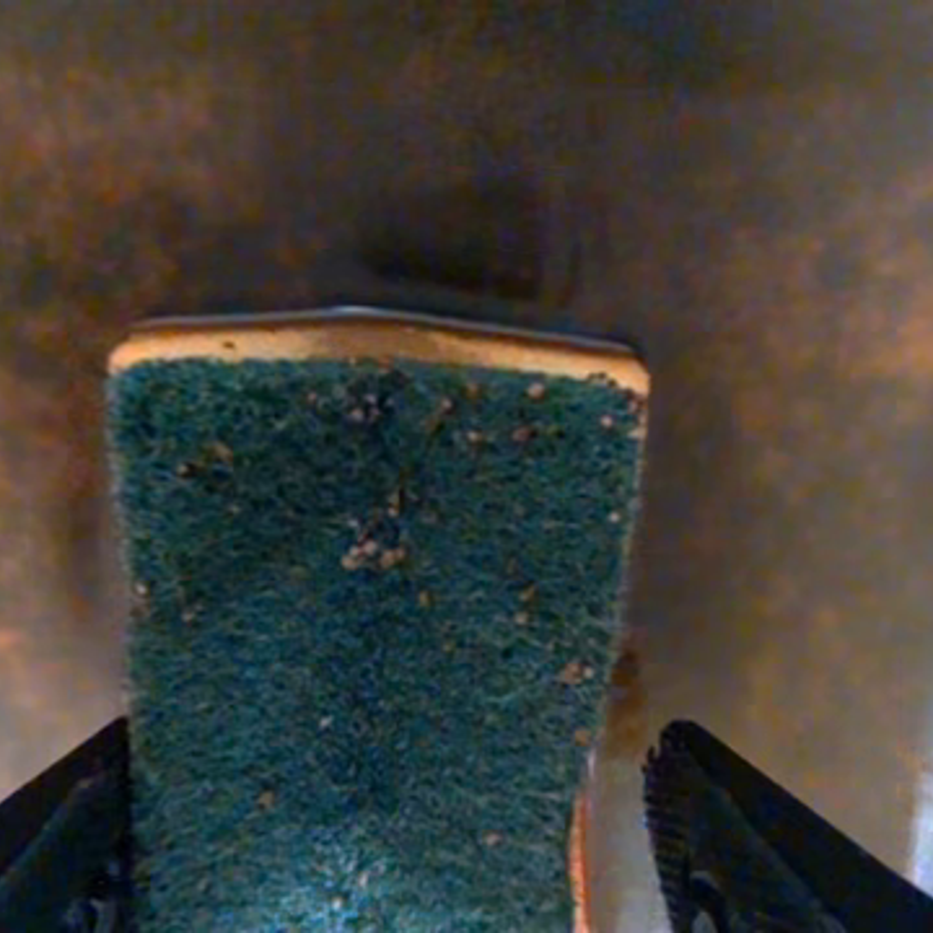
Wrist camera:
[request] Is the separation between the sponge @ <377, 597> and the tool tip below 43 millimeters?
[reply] yes
